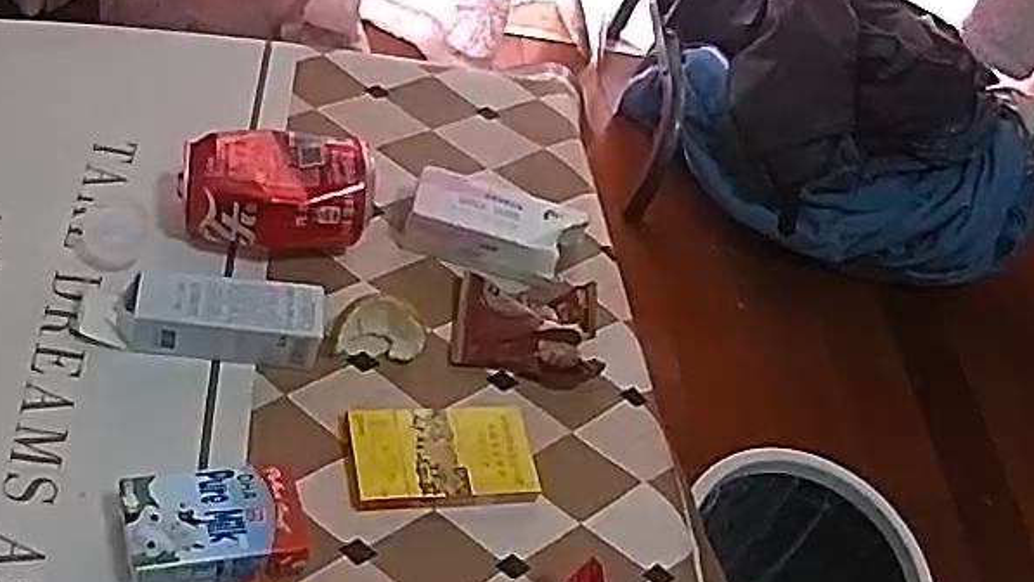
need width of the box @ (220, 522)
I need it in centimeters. 5.5 cm
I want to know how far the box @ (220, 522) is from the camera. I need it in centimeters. 48.0 cm
